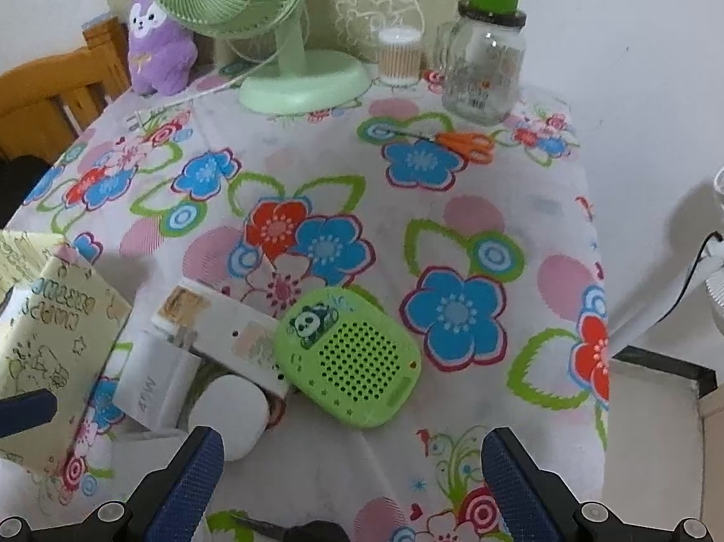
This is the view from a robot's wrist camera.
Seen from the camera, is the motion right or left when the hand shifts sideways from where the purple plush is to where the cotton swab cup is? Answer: right
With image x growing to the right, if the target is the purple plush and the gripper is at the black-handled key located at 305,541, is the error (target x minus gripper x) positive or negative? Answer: negative
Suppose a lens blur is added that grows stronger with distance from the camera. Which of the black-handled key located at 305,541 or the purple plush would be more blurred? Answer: the purple plush
